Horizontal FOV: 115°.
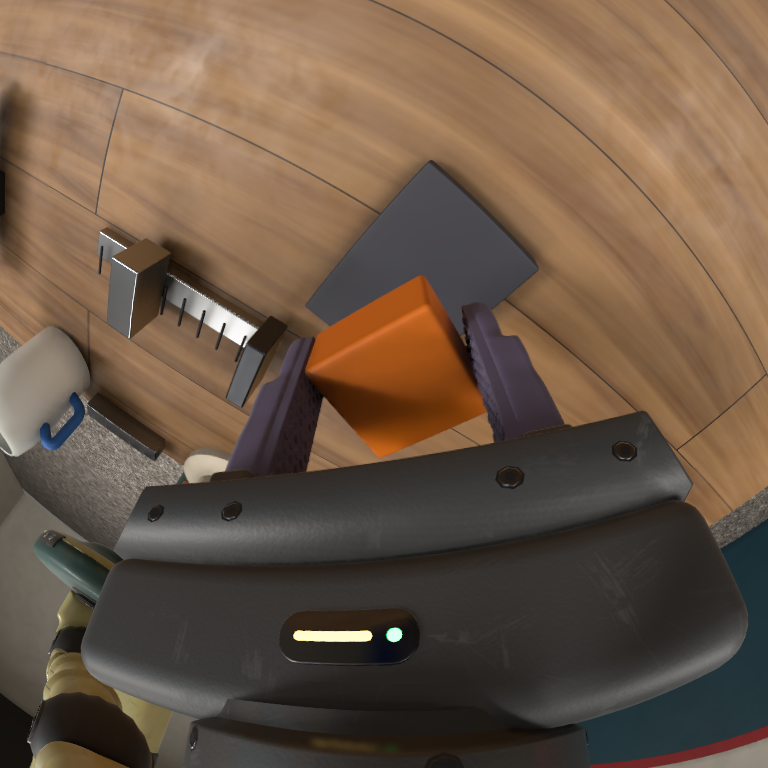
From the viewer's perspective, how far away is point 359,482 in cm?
6.5

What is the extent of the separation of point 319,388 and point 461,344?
0.06 metres

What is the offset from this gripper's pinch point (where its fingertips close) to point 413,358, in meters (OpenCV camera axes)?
(0.007, 0.009, -0.026)

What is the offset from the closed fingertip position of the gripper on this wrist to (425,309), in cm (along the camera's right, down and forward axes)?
(1.0, -0.6, -3.6)

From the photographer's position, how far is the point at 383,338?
0.12 meters

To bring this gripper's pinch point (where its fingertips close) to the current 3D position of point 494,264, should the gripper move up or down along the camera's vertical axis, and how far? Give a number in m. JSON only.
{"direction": "up", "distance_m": 0.061}

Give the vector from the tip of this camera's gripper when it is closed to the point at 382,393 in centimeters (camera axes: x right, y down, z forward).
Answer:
(-0.3, 2.0, -1.7)

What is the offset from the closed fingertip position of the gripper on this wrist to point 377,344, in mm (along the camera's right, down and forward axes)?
(-5, 4, -29)

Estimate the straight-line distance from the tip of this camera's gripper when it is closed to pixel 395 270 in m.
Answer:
0.12

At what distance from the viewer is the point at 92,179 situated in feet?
0.83

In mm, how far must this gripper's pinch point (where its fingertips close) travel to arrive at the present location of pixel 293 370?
42

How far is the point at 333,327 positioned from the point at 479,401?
0.06m

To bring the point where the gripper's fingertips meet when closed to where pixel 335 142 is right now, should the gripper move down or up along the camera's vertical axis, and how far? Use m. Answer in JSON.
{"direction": "up", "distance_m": 0.146}

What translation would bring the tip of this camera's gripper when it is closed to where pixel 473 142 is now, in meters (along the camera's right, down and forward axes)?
(0.054, -0.137, 0.054)

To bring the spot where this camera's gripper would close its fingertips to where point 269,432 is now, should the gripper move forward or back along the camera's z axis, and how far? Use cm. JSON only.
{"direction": "back", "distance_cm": 4.7}

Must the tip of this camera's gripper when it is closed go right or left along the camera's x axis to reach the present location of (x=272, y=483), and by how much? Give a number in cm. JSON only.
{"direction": "left", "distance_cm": 2.4}

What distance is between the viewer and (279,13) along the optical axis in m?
0.16

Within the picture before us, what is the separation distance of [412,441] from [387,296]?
0.185 ft

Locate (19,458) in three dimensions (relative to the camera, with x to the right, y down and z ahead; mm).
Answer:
(-4752, 971, 3308)

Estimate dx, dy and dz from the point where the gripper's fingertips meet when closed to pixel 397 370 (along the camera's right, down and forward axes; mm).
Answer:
(2, 12, -23)
